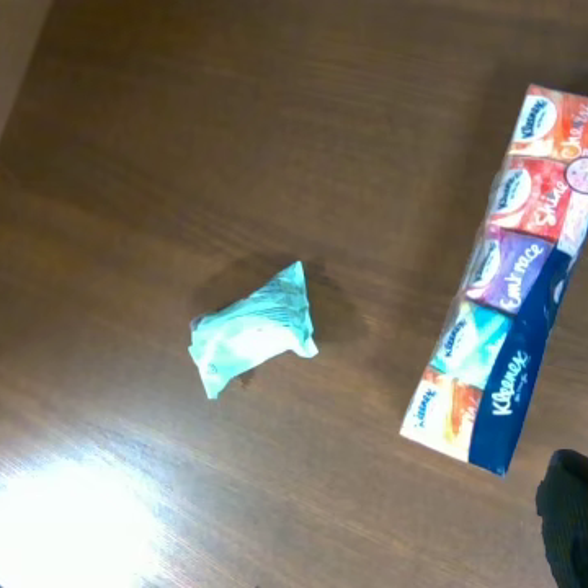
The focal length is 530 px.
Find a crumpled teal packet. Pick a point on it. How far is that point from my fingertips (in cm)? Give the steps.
Where the fingertips would meet: at (278, 482), depth: about 9.5 cm
Crumpled teal packet: at (255, 329), depth: about 42.9 cm
Forward = object depth - fingertip depth = 42.9 - 9.5 = 33.4 cm
Right of the fingertips: about -2.2 cm
Down from the fingertips: about -0.6 cm
Total distance = sqrt(forward^2 + right^2 + down^2) = sqrt(33.4^2 + (-2.2)^2 + (-0.6)^2) = 33.5 cm
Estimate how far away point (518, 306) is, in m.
0.350
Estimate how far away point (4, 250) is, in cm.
57.8
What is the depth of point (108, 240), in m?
0.536
